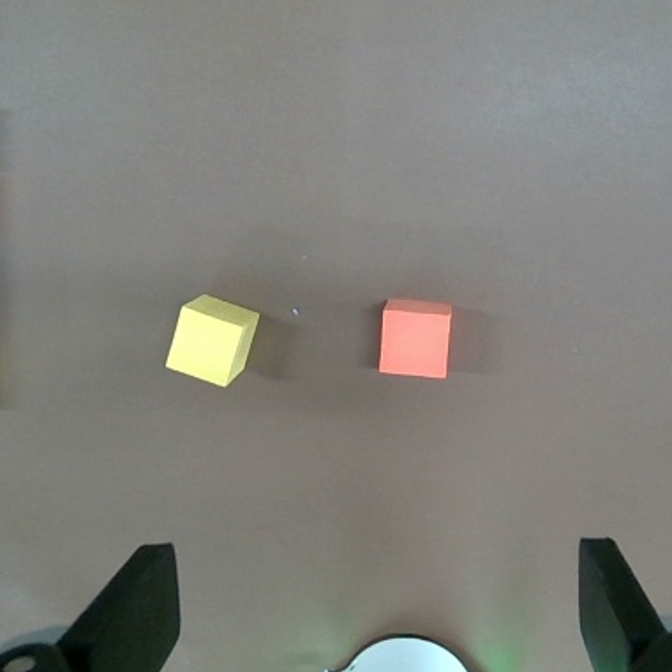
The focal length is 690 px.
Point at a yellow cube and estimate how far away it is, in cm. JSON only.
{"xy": [214, 336], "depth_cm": 63.0}
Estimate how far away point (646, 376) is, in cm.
68.1
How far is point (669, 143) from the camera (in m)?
0.64
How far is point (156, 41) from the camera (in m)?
0.64
